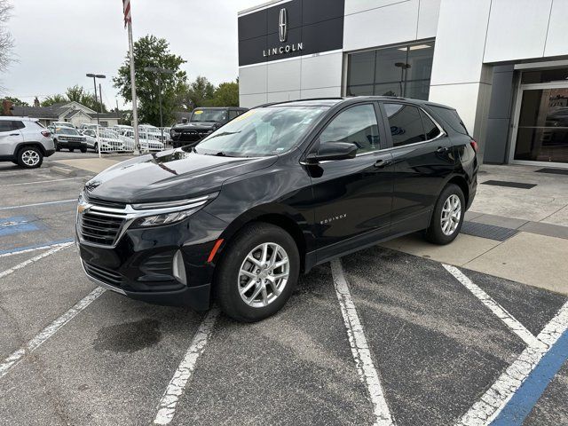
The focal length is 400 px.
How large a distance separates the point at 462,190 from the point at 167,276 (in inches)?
158

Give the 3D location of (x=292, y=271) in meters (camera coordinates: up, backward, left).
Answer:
(-0.47, -3.27, -0.07)

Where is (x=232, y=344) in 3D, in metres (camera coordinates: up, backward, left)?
(-0.95, -2.90, 0.37)

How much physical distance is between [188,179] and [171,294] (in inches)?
32.0

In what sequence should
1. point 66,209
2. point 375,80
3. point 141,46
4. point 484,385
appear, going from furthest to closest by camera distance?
point 141,46, point 375,80, point 66,209, point 484,385

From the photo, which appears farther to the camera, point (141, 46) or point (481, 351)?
point (141, 46)

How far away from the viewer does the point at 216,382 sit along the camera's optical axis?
2.50 m

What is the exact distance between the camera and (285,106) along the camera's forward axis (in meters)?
4.17

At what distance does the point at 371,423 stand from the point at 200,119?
15066mm

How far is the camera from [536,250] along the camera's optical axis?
4895 mm

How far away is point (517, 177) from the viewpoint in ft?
34.2

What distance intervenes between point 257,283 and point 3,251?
3.71 metres

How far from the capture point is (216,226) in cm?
275

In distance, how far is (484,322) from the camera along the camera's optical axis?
3.20 metres

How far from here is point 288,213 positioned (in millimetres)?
3139

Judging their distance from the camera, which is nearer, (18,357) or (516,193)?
(18,357)

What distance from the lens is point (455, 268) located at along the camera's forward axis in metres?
4.34

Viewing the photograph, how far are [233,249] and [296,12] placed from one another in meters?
17.1

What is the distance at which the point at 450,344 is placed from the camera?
2891 millimetres

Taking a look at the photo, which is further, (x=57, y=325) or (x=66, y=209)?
(x=66, y=209)

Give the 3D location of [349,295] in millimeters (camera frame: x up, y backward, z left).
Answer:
(-756, -3670, -594)

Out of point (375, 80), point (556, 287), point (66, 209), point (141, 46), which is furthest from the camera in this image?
point (141, 46)

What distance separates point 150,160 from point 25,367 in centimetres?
194
